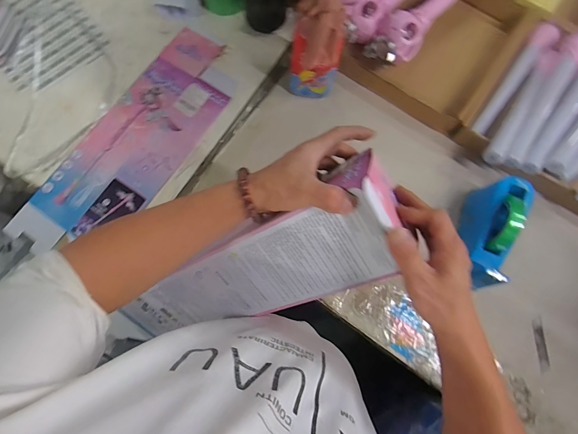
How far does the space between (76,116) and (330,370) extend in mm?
720

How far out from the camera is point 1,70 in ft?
2.363

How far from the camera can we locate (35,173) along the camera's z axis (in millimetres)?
657

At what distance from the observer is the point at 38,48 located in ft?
2.431

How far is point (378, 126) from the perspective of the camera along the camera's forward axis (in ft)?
2.403

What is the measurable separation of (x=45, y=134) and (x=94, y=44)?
24.2 centimetres

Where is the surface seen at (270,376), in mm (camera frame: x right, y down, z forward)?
(-17, 146, 290)

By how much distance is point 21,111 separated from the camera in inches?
27.42

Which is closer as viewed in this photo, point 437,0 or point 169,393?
point 169,393

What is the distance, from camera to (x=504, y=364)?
1.970 feet

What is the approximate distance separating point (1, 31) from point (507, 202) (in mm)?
1125

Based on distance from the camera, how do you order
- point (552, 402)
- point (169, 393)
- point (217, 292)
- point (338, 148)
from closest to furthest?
point (169, 393), point (338, 148), point (217, 292), point (552, 402)

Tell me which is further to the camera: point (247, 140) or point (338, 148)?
point (247, 140)

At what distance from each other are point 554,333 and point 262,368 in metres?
0.598

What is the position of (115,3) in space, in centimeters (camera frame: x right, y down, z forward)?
(-42.5, -52.4, 78.2)

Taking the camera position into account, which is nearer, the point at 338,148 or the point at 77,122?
the point at 338,148

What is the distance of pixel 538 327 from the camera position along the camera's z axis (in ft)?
1.996

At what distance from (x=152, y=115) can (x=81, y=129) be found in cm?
15.3

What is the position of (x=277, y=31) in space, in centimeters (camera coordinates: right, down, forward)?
(-2.8, -43.6, 75.2)

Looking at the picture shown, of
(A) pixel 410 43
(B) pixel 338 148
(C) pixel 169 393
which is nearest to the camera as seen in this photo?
(C) pixel 169 393

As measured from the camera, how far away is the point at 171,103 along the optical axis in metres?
0.694

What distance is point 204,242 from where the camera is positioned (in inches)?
12.92

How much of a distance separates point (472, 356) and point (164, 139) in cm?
64.1
